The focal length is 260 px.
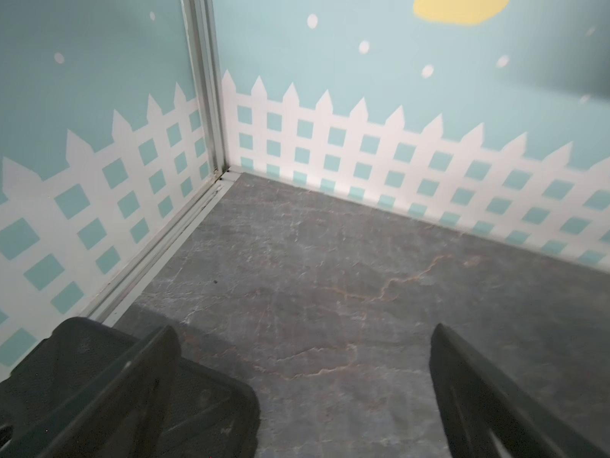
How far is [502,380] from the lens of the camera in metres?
0.070

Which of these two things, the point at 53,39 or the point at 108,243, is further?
the point at 108,243

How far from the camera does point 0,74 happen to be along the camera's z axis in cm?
21.2

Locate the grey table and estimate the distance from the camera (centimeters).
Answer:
[326, 278], 35.5 centimeters

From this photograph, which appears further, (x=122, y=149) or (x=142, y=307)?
(x=122, y=149)

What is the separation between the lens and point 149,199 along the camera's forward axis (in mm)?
421

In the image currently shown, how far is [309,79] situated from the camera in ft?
1.362

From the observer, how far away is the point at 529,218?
447mm

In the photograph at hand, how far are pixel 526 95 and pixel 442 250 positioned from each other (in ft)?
0.742

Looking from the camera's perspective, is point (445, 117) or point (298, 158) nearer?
point (445, 117)

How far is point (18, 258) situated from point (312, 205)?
1.277 feet

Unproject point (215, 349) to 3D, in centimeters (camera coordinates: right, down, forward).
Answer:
(-9.6, 11.9, 27.1)

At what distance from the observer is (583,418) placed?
0.265m

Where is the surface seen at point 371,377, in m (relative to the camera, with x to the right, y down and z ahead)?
(0.068, 0.142, 0.268)

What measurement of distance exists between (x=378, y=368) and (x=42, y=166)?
411 millimetres

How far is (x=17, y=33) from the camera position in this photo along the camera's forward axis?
21.6 centimetres

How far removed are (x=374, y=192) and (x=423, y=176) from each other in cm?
8.8

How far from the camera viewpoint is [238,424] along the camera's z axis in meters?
0.184
